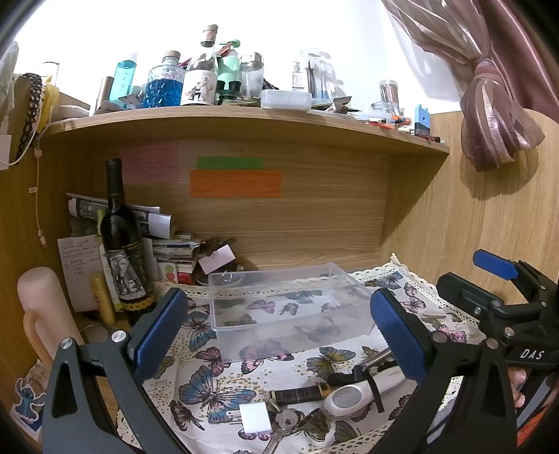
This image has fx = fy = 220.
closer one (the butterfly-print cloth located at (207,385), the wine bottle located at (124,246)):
butterfly-print cloth
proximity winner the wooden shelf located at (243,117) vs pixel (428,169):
wooden shelf located at (243,117)
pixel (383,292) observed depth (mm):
97
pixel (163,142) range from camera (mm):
405
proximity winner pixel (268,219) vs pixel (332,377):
pixel (332,377)
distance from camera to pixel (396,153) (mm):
498
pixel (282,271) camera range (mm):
420
